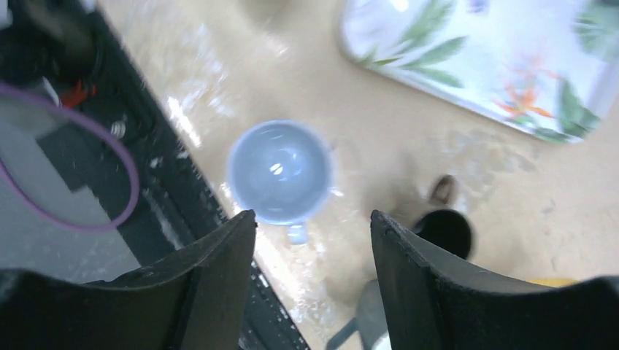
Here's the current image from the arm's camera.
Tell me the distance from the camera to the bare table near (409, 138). Somewhere near 0.354 meters.
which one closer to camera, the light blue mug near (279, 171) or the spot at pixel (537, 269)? Should be the light blue mug near (279, 171).
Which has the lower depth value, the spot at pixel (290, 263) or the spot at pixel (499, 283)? Closer: the spot at pixel (499, 283)
